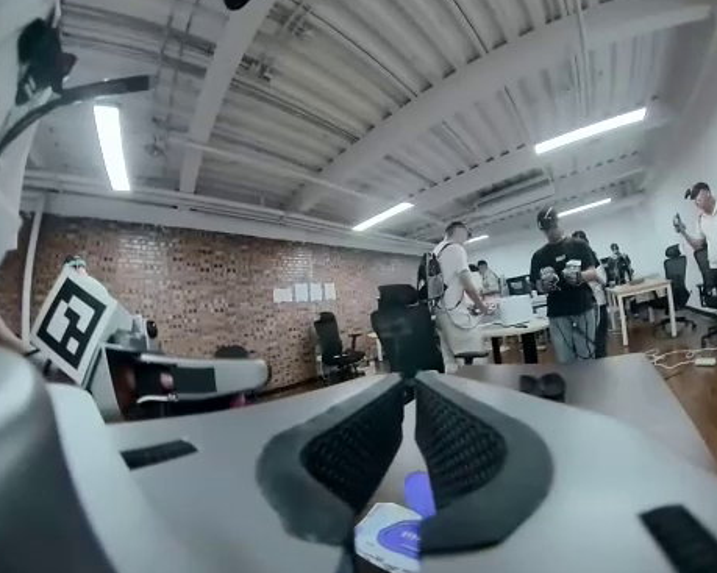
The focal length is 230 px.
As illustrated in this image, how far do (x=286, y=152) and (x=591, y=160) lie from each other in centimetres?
469.6

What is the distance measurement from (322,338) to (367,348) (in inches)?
47.71

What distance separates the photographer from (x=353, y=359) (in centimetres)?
346.8

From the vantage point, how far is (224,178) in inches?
116.03

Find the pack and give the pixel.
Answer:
(392, 536)

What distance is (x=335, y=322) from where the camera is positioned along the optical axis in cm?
395.5

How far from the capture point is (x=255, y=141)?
2.315 metres

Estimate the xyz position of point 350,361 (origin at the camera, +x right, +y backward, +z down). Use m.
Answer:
(-0.131, -3.460, 1.100)

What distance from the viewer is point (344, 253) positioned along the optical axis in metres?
4.699

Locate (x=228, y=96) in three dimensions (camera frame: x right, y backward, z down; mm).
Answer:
(-1243, -1634, -1618)

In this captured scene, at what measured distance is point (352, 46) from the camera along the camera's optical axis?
1251 millimetres

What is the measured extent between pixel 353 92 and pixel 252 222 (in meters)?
2.519

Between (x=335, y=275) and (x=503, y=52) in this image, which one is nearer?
(x=503, y=52)

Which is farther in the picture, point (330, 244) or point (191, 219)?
point (330, 244)

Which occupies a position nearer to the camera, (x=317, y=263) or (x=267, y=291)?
(x=267, y=291)

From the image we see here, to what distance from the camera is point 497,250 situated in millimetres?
4898

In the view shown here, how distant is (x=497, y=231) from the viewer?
15.716ft

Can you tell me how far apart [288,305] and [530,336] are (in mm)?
3361
